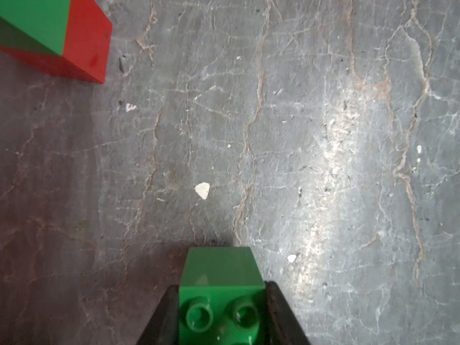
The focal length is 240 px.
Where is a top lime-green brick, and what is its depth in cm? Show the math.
Position in the image: (239, 269)
Edges: (184, 266), (257, 267)
Apparent size = sqrt((257 - 184)^2 + (267 - 266)^2) = 73 px
Real size: about 3.1 cm
Distance from the camera = focal length * real size / apparent size = 240 * 3.1 / 73 = 10.2 cm
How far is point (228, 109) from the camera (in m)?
0.14
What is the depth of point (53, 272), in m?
0.14
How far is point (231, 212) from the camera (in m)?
0.14
